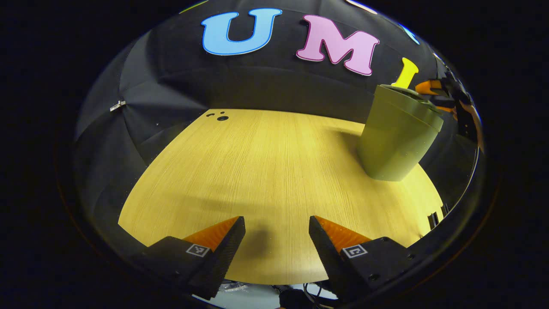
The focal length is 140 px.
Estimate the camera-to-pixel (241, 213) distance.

Approximately 24.9 cm

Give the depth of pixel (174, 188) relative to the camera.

Approximately 27.0 cm

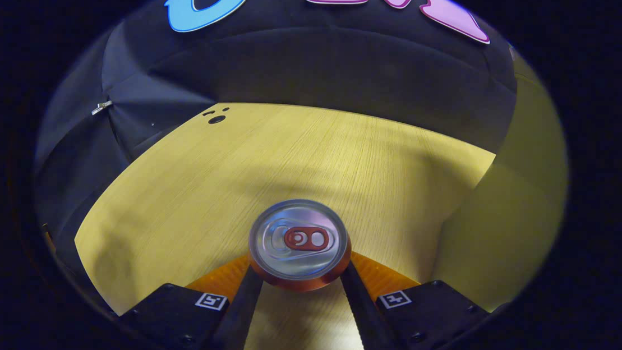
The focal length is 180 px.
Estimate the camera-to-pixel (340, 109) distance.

Approximately 44.4 cm

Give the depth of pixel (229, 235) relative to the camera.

Approximately 20.2 cm

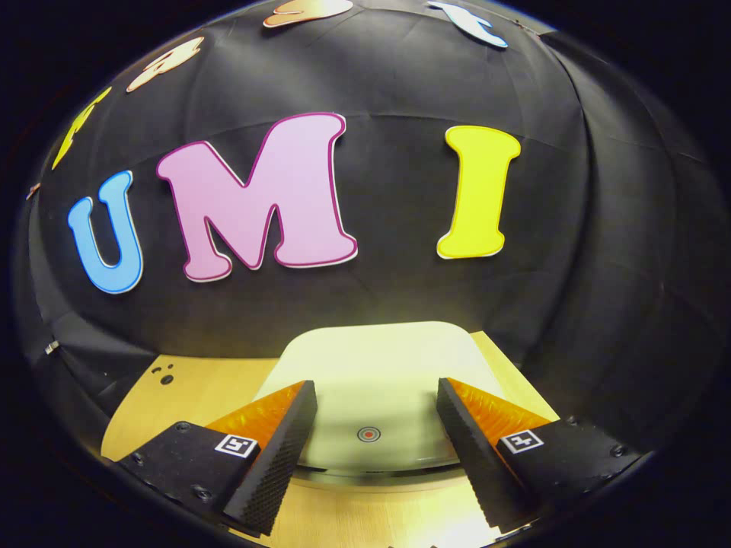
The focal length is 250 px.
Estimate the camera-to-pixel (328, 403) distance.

Approximately 16.4 cm

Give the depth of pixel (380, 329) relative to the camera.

Approximately 27.4 cm

